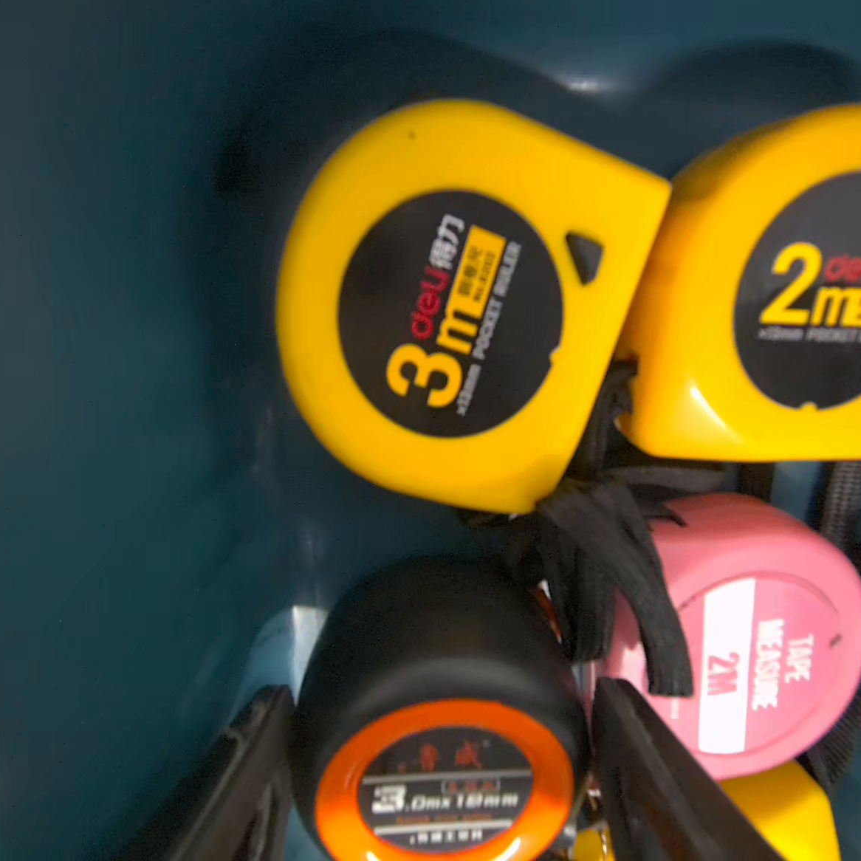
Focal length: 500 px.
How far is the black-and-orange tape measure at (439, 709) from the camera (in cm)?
8.2
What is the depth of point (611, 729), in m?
0.08
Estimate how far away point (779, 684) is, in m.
0.10
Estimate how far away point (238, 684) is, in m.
0.10
